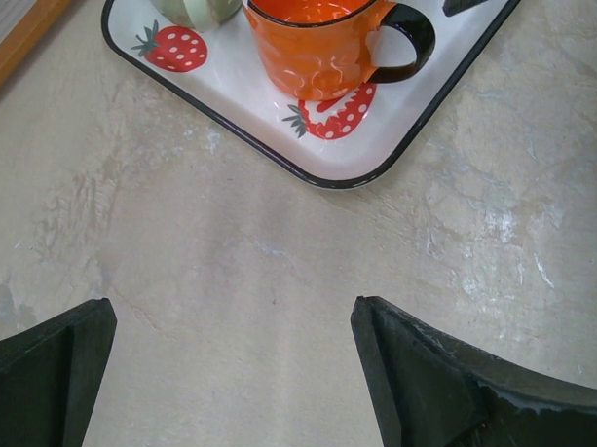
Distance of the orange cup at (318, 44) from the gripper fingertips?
Roughly 16.2 cm
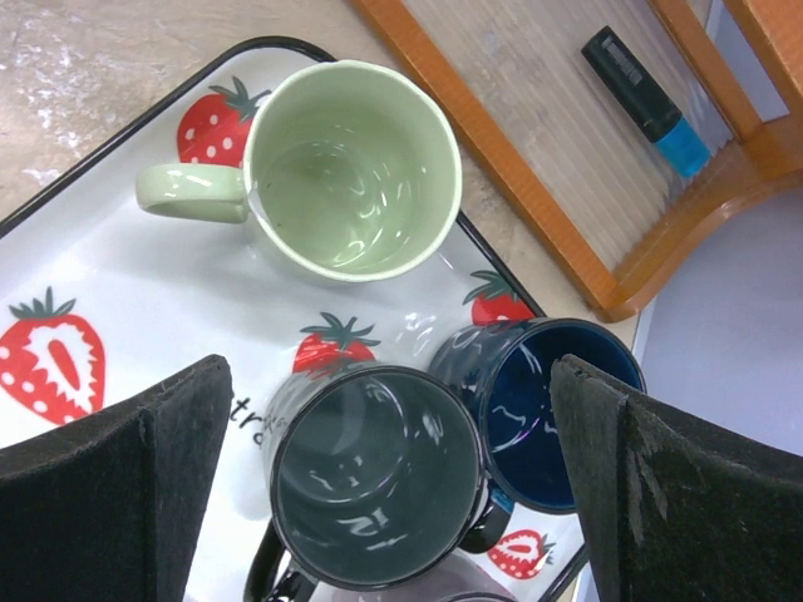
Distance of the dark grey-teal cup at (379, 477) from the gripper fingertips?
Roughly 16.8 cm
